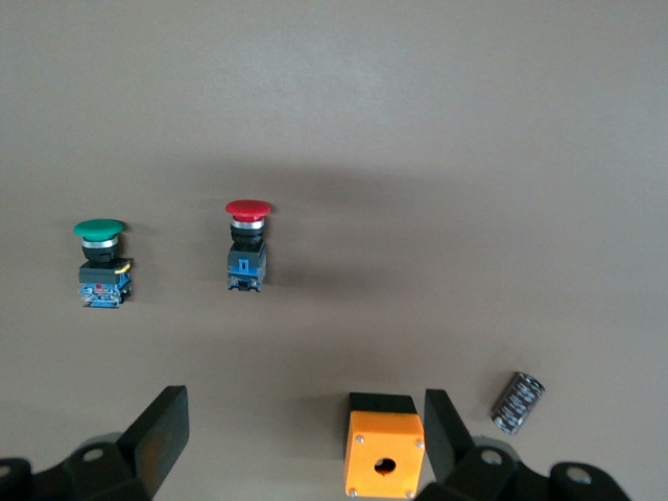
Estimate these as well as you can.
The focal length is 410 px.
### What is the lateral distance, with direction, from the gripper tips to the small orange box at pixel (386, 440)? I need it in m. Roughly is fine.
0.06 metres right.

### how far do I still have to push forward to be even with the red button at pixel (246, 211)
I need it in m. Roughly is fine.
0.19 metres.

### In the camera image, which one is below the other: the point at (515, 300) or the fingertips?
The fingertips.

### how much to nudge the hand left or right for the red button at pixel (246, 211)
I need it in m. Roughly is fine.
0.06 metres left.

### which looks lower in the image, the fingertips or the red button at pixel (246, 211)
The fingertips.

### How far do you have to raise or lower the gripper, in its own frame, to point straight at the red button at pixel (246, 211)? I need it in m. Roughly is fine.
0.07 metres up.

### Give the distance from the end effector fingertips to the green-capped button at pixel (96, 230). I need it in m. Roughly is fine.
0.28 metres.

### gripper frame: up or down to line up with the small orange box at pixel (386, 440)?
Down.

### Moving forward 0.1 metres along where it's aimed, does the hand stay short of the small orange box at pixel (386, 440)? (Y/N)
Y.

